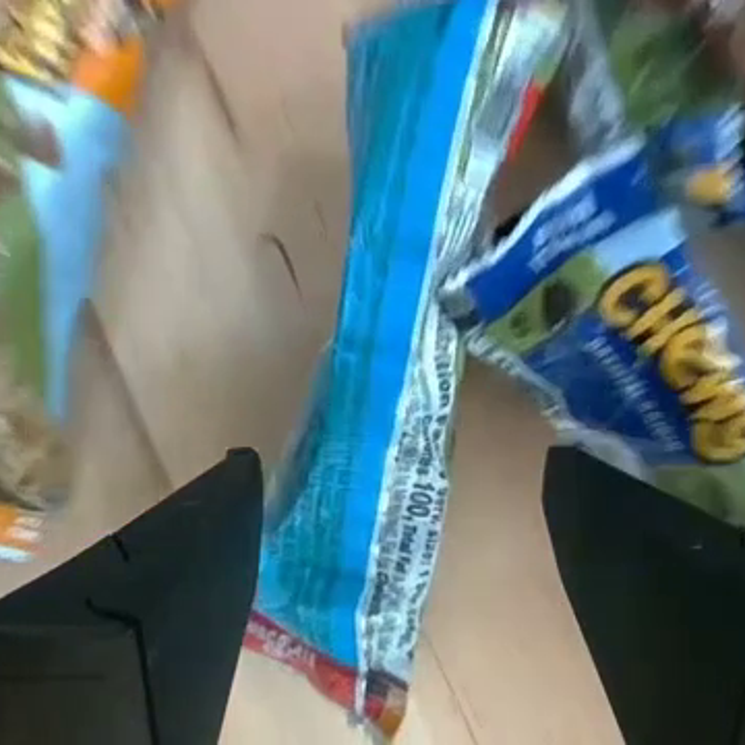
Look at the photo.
Input: If the image were mistakenly rotated 180 degrees, which side of centre would the dark blue bar at (632, 328) land on, right or left?
Output: left
Input: If the dark blue bar at (632, 328) and the light blue bar at (396, 354) traded places in a tray, with the dark blue bar at (632, 328) moving to where the light blue bar at (396, 354) is, which way in the image would the dark blue bar at (632, 328) move, right or left?
Output: left
